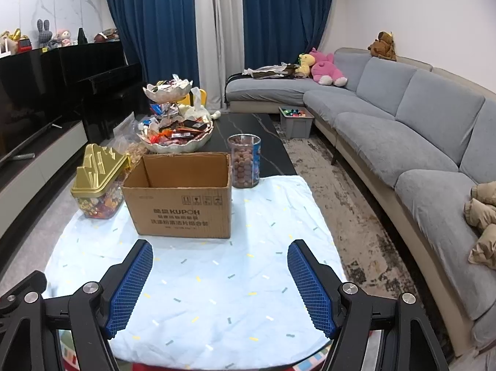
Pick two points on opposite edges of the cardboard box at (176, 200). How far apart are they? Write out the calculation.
Real size ≈ 20.4 cm
Edges: (176, 154), (176, 236)
Size in pixels = 236 − 154 = 82 px
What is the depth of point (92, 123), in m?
1.842
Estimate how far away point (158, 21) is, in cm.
216.8
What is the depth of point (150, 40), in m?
2.306
